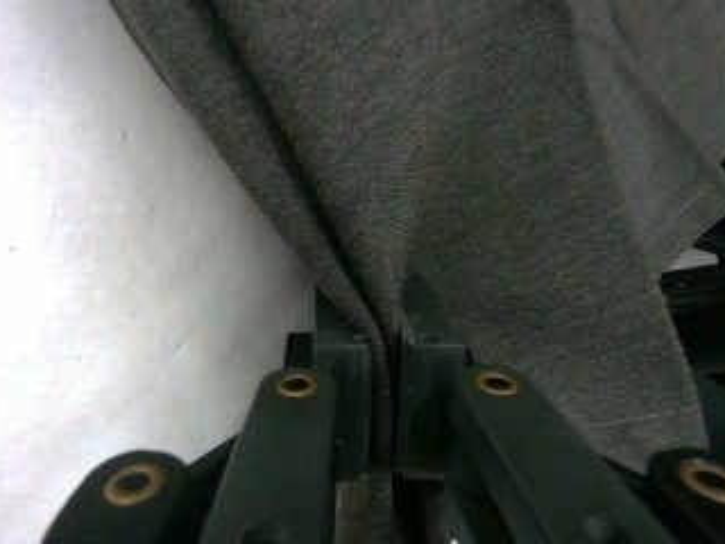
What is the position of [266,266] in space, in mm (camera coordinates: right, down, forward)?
(-26, -2, 129)

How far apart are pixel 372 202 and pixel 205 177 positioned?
5.4 centimetres

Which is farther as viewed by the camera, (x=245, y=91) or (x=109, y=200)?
(x=109, y=200)

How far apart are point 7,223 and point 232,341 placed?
56mm

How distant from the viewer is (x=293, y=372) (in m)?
0.074

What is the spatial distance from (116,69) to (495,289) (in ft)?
0.386

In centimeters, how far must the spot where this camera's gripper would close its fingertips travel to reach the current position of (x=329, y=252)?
2.6

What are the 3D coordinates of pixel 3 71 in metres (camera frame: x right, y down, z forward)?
(-0.081, -0.045, 0.103)

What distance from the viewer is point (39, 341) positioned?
0.323 ft

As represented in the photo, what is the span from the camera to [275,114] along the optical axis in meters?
0.087

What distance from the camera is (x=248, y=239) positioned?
12.7 cm

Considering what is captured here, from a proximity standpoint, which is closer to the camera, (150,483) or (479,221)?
(150,483)

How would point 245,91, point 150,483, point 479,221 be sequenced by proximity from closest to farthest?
1. point 150,483
2. point 245,91
3. point 479,221

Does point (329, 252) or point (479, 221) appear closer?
point (329, 252)

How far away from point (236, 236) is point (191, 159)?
0.075ft

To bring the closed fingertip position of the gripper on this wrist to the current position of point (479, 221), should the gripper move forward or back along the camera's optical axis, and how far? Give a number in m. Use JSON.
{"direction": "forward", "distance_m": 0.029}

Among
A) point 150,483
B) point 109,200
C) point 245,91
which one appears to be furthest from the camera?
point 109,200

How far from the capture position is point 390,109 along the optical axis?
9.6 centimetres

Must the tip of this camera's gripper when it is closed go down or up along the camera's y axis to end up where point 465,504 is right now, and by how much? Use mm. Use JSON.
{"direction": "down", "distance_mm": 26}

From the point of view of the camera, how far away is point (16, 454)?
93 mm

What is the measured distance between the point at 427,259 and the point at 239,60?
0.075m

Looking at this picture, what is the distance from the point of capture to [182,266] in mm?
117

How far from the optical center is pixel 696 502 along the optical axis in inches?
2.21

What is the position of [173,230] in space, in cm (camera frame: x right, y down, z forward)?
(-4.7, -1.0, 11.7)

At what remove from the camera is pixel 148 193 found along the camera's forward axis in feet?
0.380

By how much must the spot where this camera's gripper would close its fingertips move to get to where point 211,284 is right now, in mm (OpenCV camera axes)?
(-39, -3, 7)

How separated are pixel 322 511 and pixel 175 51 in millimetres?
77
